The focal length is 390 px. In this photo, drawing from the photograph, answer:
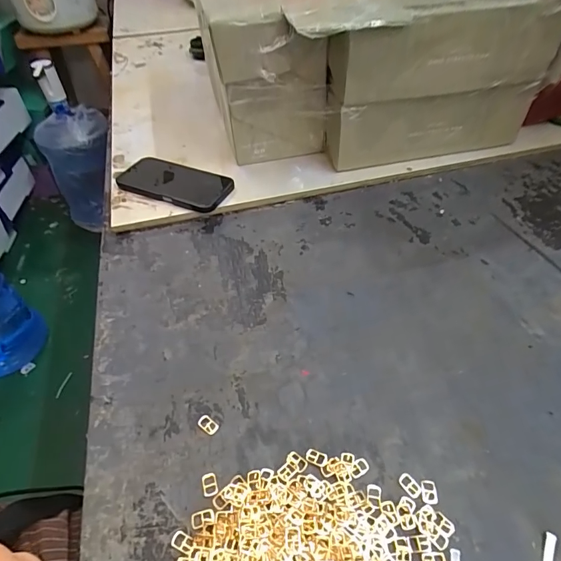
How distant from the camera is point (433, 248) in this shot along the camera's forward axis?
502 mm

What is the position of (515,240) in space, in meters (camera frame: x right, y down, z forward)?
(0.305, -0.051, 0.504)

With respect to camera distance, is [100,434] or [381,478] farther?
[100,434]

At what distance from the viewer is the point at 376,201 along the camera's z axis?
0.572 m

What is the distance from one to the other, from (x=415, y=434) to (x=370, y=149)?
40.4 cm

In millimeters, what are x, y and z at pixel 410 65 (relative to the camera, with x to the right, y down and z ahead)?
(162, -267, 500)

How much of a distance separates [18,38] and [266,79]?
1854mm

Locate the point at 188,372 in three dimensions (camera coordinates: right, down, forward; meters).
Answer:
(-0.094, 0.094, 0.395)

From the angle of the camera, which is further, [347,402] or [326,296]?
[326,296]

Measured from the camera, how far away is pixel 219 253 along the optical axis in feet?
1.701

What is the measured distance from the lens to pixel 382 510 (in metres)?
0.299

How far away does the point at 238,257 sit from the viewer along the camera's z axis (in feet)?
1.675

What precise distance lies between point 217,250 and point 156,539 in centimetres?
33.3

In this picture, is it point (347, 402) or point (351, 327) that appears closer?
point (347, 402)

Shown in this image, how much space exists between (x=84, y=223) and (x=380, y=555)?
1760 millimetres

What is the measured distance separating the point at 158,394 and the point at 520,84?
0.629m

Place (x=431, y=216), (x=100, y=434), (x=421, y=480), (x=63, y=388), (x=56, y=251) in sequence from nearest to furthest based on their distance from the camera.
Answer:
(x=421, y=480)
(x=100, y=434)
(x=431, y=216)
(x=63, y=388)
(x=56, y=251)

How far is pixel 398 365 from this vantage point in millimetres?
390

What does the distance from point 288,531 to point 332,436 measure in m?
0.086

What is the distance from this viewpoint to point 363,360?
398 millimetres

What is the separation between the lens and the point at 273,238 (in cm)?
52.8

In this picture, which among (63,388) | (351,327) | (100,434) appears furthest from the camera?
(63,388)

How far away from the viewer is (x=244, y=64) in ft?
1.921
